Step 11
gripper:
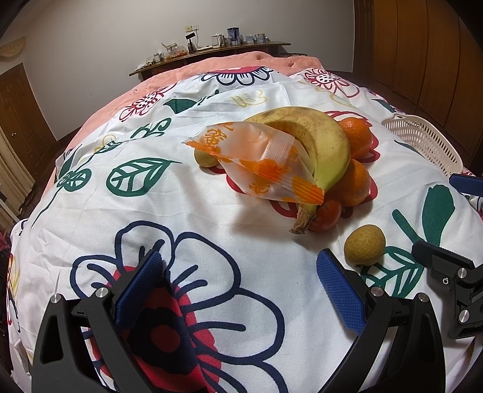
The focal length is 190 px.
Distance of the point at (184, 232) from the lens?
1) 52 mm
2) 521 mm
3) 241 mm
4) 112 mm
4
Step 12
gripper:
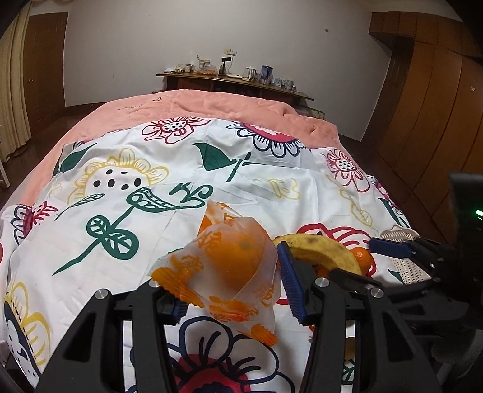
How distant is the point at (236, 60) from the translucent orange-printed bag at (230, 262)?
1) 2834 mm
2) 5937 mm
1
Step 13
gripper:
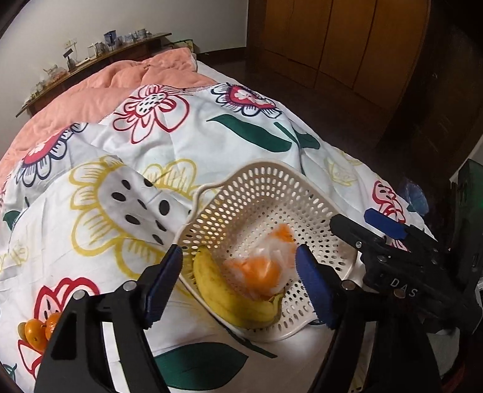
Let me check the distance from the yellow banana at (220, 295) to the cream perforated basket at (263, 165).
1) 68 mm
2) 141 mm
2
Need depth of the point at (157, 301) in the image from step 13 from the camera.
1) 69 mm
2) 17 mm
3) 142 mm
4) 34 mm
1
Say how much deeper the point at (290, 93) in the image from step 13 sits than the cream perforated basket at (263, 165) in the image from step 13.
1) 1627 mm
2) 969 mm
1
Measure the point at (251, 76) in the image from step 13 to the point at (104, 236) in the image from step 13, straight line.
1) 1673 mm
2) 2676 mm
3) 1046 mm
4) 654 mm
2
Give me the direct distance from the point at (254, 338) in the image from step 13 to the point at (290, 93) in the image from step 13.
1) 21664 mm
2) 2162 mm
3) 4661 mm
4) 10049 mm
2
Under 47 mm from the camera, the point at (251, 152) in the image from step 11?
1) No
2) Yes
1
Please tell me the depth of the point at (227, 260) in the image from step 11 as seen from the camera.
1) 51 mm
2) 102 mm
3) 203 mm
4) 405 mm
2
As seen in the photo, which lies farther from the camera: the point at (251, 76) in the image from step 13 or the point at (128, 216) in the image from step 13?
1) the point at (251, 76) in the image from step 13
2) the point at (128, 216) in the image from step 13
1
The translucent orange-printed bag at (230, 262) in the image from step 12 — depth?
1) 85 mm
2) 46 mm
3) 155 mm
1
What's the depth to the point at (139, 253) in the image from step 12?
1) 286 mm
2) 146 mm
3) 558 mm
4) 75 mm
2
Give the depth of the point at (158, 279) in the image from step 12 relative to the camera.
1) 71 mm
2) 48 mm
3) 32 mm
1
